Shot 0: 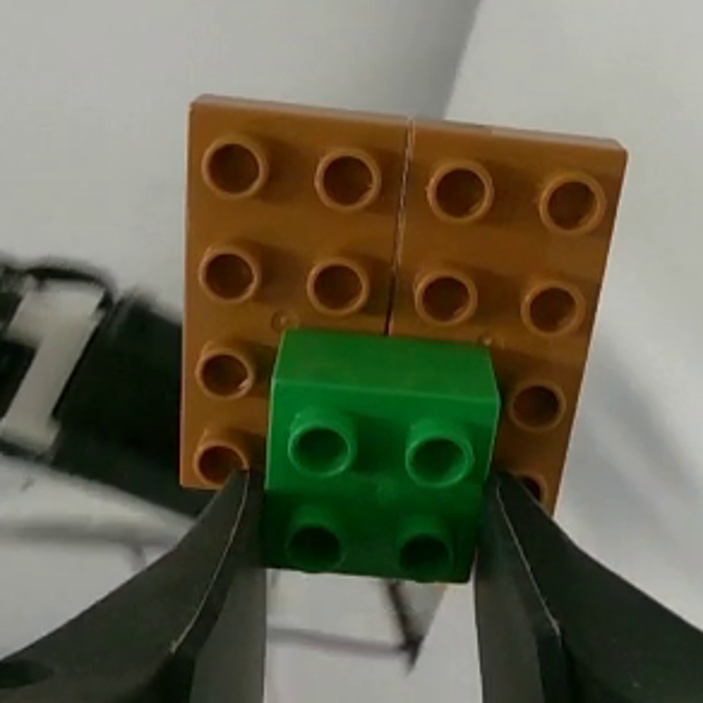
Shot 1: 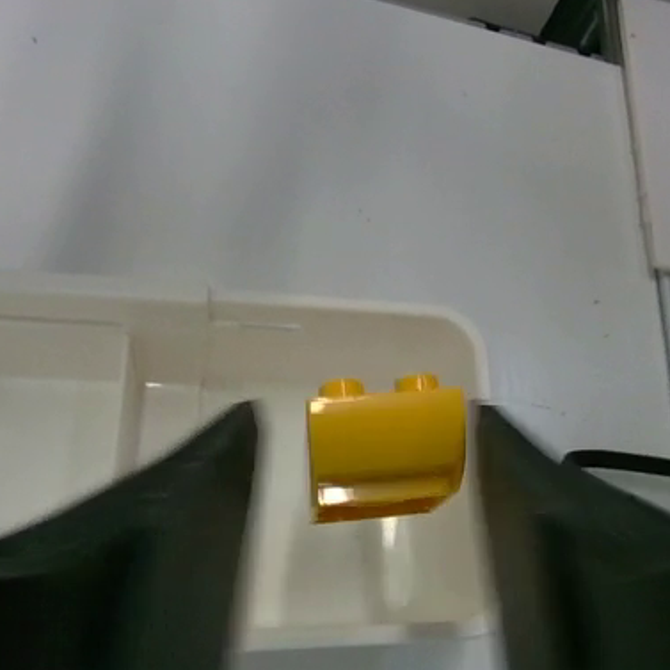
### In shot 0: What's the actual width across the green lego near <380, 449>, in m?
0.030

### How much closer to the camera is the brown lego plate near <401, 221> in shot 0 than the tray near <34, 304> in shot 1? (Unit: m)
0.058

